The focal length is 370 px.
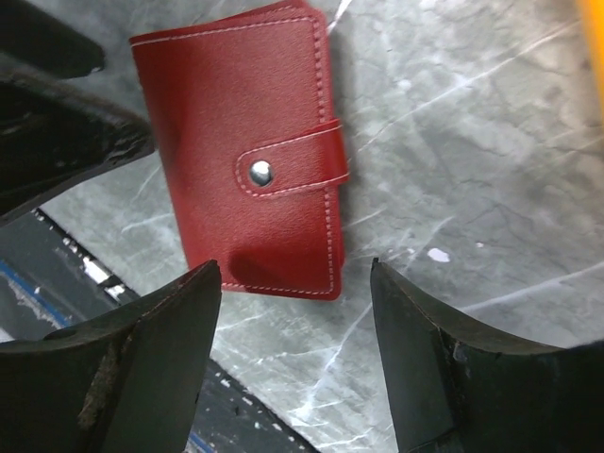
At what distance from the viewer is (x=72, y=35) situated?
0.152 meters

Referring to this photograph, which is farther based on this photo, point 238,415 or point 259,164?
point 238,415

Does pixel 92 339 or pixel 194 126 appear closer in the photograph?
pixel 92 339

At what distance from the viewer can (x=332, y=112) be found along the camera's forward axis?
0.416 feet

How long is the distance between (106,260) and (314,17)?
17.5cm

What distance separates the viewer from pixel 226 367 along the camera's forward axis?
0.209 meters

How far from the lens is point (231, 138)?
13.6 centimetres

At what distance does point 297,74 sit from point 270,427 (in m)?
0.191

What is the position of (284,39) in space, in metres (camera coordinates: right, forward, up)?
(-0.008, 0.119, 0.060)

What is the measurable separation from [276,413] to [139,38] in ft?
0.640

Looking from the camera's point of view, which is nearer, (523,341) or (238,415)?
(523,341)

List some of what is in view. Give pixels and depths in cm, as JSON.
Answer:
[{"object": "card holder", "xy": [236, 142], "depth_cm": 13.6}]

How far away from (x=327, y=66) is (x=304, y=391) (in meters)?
0.159

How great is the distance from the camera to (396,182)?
14.1 centimetres

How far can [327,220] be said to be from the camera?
13.7 cm

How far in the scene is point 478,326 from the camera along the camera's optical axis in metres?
0.084

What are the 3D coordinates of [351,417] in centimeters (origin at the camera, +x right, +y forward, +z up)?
(2.2, 19.0, -10.0)

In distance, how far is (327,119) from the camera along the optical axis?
12.5cm
